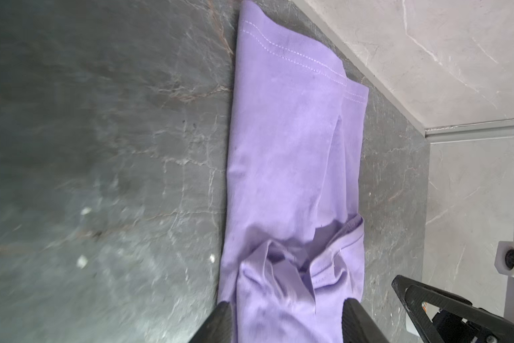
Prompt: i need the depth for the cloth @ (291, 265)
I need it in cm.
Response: approx. 19.5 centimetres

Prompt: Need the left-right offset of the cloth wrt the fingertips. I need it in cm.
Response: 0.5 centimetres to the right

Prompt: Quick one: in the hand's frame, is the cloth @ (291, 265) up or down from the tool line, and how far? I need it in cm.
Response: 5.6 centimetres down

